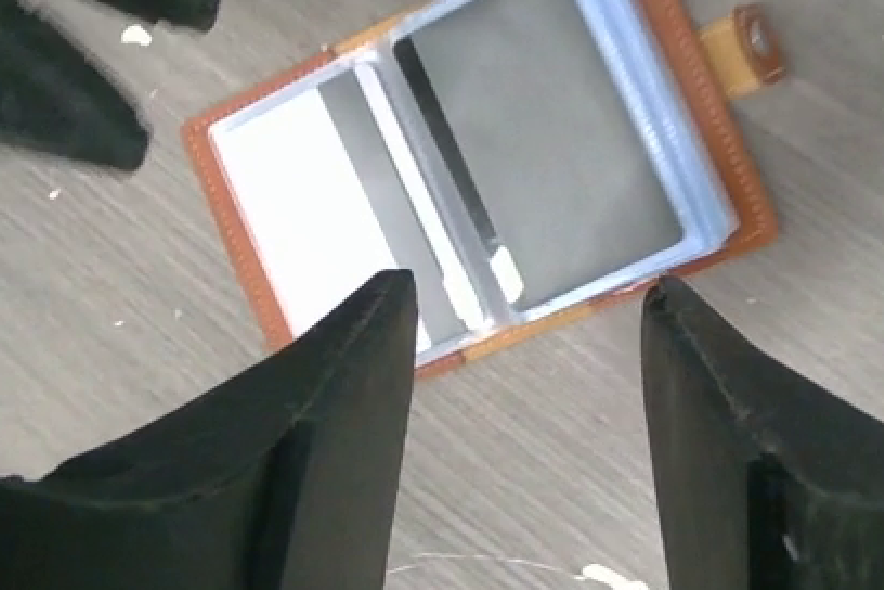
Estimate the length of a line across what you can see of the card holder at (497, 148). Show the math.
Actual span: about 17.8 cm
Edges: (244, 282), (772, 35)
Apparent span = sqrt((772 - 244)^2 + (282 - 35)^2) = 583 px
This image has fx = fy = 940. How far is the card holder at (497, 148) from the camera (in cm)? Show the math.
Depth = focal length * actual span / apparent span = 940 * 17.8 / 583 = 28.7 cm
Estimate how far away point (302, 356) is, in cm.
10.5
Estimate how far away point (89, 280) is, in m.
0.318
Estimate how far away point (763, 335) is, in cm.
26.5
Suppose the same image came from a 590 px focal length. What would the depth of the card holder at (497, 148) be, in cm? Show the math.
Depth = focal length * actual span / apparent span = 590 * 17.8 / 583 = 18.0 cm
